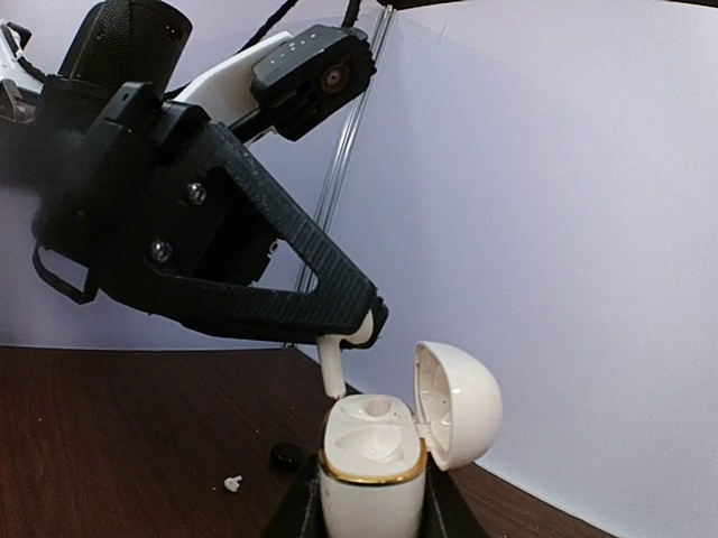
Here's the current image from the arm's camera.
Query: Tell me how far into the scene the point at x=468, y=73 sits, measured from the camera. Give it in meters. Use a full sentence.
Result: The distance from the camera to the point at x=468, y=73 is 0.728 meters.
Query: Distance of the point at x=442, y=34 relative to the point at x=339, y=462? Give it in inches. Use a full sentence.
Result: A straight line from the point at x=339, y=462 to the point at x=442, y=34 would be 37.2 inches long.
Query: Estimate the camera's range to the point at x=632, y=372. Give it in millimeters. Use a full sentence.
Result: From the lens, the point at x=632, y=372 is about 474 millimeters away.
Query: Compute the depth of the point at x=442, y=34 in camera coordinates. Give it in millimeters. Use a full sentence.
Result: The range from the camera to the point at x=442, y=34 is 779 millimeters.
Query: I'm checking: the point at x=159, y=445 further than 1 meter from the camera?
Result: nope
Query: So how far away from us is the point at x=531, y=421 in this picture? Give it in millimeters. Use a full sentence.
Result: Along the camera's viewing axis, the point at x=531, y=421 is 565 millimeters out.
